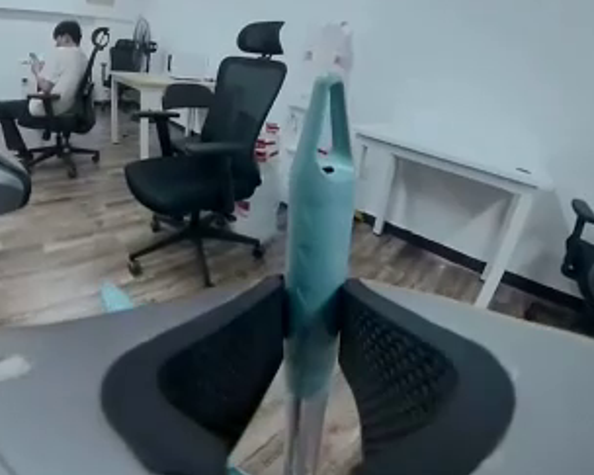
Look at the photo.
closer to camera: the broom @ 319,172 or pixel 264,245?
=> the broom @ 319,172
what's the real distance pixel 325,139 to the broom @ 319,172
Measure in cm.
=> about 1.1 cm
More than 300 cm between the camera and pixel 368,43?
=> no
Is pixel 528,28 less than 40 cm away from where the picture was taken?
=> no
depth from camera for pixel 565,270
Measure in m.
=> about 1.031 m
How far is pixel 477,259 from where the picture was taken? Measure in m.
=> about 1.591 m
